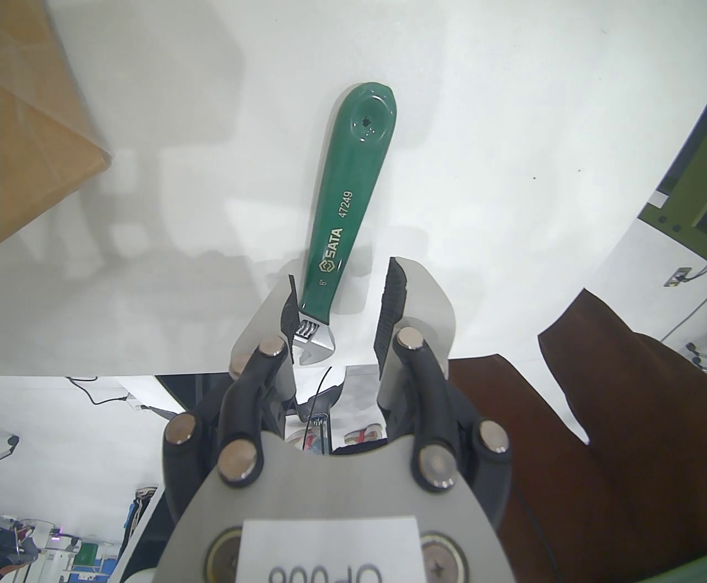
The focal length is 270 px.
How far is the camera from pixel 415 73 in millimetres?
83

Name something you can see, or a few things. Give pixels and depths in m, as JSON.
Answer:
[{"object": "green-handled wrench", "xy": [347, 205], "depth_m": 0.102}]

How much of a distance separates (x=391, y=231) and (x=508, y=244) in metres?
0.066

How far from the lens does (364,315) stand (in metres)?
0.159

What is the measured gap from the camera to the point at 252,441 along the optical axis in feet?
0.199

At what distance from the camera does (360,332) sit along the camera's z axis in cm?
16.9

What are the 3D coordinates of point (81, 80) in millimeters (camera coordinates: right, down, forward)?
(-82, -63, 73)

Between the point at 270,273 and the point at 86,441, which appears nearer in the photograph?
the point at 270,273

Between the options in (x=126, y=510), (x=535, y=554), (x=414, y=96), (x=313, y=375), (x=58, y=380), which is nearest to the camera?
(x=414, y=96)

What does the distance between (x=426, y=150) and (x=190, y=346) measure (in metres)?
0.167

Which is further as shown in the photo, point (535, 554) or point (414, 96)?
point (535, 554)

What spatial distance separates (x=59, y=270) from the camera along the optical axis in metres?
0.116

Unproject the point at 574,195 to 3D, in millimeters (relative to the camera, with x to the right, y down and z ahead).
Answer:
(111, -41, 120)

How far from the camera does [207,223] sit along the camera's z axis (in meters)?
0.110

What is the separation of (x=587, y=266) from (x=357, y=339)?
0.151 metres

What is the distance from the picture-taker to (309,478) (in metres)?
0.056

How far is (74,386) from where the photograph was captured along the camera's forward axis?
3.521 ft

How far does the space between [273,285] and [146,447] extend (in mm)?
1956
